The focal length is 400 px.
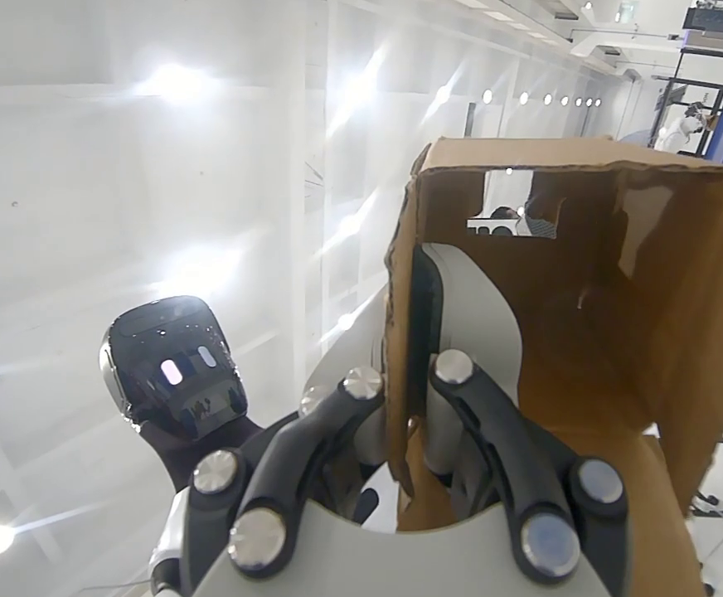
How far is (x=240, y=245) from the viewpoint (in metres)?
4.225

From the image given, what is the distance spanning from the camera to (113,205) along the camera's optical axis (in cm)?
338.2

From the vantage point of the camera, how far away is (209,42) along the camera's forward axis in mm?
3412

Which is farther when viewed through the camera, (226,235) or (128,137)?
(226,235)

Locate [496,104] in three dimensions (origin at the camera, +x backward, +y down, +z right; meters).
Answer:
(-6.230, -3.273, 2.347)

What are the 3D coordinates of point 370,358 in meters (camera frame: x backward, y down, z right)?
(-0.100, 0.014, 0.004)

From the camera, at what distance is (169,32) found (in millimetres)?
3193

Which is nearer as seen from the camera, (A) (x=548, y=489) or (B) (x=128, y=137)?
(A) (x=548, y=489)

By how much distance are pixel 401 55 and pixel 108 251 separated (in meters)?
4.000

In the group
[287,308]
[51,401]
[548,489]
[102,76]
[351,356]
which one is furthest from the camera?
[287,308]

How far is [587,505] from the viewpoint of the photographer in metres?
0.065

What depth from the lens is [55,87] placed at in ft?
9.333

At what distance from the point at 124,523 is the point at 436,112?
6209mm

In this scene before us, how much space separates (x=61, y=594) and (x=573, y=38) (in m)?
10.301

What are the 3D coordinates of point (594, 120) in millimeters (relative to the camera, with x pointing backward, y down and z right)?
(-6703, -3307, 4410)

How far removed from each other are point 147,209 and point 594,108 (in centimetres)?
746.3

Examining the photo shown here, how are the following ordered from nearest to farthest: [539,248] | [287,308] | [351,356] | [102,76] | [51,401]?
[351,356]
[539,248]
[102,76]
[51,401]
[287,308]

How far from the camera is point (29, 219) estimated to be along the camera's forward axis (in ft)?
9.959

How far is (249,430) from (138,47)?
12.114ft

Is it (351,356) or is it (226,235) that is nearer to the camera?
(351,356)

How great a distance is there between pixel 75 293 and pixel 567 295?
403.6cm

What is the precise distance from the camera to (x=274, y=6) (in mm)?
3647

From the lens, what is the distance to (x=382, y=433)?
90mm
